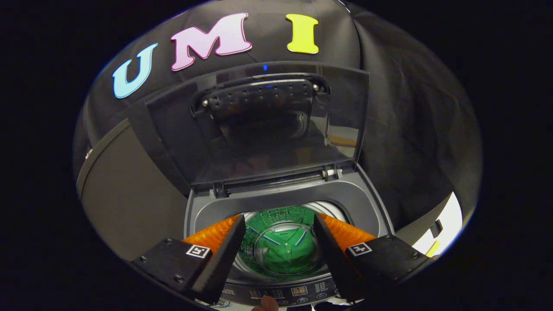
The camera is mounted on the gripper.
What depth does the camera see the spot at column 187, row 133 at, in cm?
Looking through the camera, the spot at column 187, row 133 is about 19.0 cm away.
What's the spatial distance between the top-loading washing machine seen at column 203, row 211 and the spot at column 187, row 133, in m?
The top-loading washing machine seen at column 203, row 211 and the spot at column 187, row 133 sit about 0.179 m from each other.
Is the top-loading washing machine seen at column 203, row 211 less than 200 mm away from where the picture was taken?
no
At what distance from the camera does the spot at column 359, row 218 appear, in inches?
The spot at column 359, row 218 is at a depth of 9.3 in.
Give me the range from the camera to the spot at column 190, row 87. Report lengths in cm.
The camera sees the spot at column 190, row 87 at a depth of 14.2 cm.
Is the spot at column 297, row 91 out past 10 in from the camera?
no
